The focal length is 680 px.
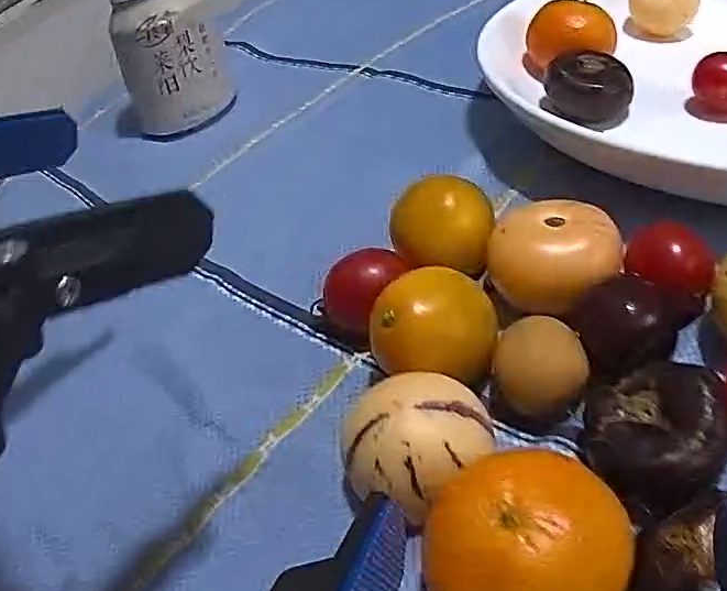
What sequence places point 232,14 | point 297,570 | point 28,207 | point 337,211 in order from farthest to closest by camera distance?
point 232,14 → point 28,207 → point 337,211 → point 297,570

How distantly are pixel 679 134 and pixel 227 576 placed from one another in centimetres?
24.6

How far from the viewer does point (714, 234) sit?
0.227 metres

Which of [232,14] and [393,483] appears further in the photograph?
[232,14]

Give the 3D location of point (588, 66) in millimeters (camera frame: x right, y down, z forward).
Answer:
(95, -104, 278)

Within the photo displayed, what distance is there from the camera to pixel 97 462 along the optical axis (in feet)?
0.716

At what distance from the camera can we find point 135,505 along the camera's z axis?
20.1 centimetres

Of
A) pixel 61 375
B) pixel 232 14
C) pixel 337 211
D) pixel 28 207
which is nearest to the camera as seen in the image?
pixel 61 375

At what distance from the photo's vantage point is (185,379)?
237 millimetres

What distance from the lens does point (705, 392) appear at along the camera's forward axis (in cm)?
15.2

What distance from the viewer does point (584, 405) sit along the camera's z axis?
0.575 ft

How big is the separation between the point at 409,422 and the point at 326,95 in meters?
0.266

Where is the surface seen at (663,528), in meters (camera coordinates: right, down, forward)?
(0.066, 0.054, 0.136)

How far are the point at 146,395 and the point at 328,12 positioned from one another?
1.169ft

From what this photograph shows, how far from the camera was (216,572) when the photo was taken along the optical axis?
0.177 meters

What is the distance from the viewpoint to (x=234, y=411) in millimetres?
221

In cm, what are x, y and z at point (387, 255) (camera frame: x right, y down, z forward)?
(0.8, -1.3, 22.2)

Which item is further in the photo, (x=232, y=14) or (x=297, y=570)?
(x=232, y=14)

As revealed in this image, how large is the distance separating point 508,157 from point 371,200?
6.3cm

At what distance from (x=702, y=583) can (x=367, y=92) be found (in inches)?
12.33

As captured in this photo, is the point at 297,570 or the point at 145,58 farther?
the point at 145,58

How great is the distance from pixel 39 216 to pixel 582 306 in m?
0.313

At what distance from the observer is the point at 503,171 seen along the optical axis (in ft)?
0.930
